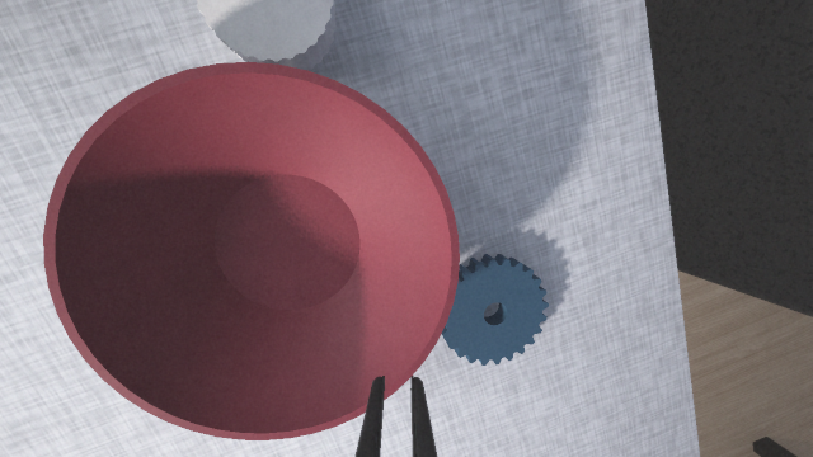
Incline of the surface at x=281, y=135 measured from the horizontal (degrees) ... 47°
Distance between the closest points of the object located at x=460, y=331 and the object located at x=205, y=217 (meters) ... 0.03 metres
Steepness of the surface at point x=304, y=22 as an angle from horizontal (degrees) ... 0°
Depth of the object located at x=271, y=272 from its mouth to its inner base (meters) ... 0.04 metres
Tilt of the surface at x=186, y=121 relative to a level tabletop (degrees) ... 51°
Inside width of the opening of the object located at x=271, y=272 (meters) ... 0.13 metres
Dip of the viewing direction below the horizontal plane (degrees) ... 75°
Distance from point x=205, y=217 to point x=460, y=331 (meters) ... 0.13 metres
